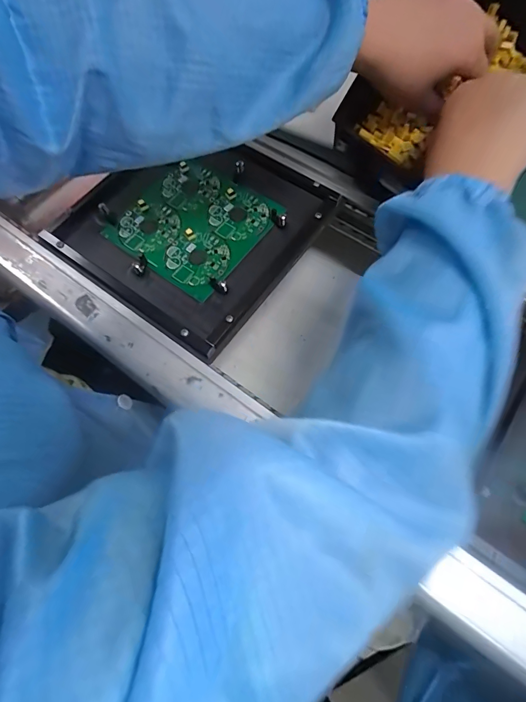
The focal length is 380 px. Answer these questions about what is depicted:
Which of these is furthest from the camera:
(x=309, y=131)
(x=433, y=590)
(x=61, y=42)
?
(x=309, y=131)

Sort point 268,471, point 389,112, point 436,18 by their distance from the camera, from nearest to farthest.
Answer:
point 268,471
point 436,18
point 389,112

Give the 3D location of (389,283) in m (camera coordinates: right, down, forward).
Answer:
(0.079, -0.042, 0.233)

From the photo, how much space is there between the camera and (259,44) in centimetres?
27.3

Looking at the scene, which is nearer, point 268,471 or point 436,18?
point 268,471

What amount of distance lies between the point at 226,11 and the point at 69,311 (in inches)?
10.71

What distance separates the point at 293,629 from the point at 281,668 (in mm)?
12

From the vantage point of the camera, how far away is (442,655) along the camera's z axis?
45.9 centimetres

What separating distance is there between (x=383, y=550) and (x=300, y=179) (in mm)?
385

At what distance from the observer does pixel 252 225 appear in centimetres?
40.4

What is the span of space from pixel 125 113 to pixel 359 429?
0.846ft

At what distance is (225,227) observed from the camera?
40.5 cm

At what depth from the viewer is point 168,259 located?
15.28 inches

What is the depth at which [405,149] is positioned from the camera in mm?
377

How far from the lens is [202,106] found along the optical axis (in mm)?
273

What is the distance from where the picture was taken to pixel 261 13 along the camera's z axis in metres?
0.27

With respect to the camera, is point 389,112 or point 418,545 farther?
point 389,112

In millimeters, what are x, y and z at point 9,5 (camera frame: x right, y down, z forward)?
(-143, -195, 212)

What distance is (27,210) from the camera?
53.7cm

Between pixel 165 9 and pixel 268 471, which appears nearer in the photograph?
pixel 268 471

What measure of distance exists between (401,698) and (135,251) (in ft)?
2.17

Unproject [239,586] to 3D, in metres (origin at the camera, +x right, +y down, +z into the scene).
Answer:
(-0.008, 0.079, 0.126)

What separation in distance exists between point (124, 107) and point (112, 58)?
2.8 cm
